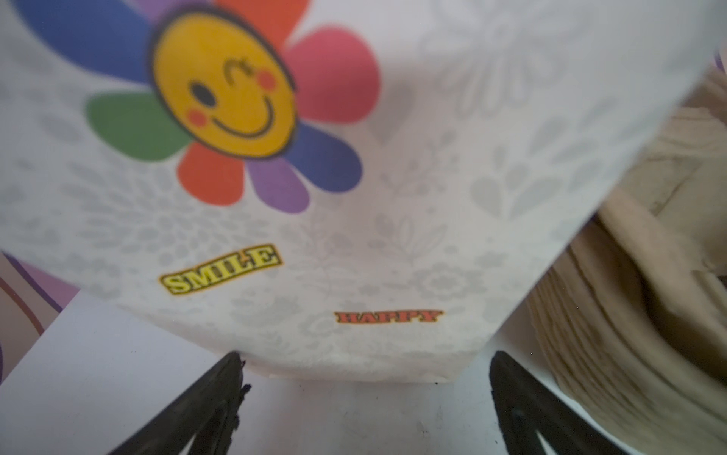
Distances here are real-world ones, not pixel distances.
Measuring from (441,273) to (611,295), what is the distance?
0.209ft

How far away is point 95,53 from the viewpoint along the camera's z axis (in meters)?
0.037

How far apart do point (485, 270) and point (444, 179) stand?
2.7 cm

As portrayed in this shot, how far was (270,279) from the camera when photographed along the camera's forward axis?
0.065 m

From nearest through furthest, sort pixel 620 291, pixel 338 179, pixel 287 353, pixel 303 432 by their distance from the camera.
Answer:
pixel 338 179
pixel 620 291
pixel 287 353
pixel 303 432

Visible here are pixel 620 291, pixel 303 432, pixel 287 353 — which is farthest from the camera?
pixel 303 432

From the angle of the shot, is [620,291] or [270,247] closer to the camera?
[270,247]

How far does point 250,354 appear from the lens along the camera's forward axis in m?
0.104

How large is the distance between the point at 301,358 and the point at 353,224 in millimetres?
80

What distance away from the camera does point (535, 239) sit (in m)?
0.052

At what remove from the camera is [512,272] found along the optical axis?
0.059m

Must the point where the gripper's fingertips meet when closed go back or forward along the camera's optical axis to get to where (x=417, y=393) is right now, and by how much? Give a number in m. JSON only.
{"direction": "forward", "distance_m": 0.047}

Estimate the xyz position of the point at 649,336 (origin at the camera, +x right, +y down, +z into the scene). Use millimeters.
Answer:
(81, 30, 72)

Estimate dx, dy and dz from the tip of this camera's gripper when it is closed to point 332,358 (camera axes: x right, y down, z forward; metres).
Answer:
(-0.014, 0.003, 0.014)

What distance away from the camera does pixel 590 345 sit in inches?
3.61

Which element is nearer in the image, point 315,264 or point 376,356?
point 315,264

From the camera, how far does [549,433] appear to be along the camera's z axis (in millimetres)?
66

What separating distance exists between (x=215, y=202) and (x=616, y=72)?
0.068 metres

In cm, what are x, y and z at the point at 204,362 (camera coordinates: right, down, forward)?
(-10.2, 8.3, 16.2)

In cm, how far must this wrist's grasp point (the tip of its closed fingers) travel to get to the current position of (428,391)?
7.0

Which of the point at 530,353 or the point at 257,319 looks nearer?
the point at 257,319

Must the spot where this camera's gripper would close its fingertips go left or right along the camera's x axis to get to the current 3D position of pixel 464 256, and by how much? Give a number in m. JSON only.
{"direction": "right", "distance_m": 0.022}

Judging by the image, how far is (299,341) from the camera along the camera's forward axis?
9.4 cm

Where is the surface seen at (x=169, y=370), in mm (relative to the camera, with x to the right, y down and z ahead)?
(-124, 87, 161)

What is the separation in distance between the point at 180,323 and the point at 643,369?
142mm

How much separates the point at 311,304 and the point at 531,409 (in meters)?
0.069

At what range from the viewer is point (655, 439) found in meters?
0.090
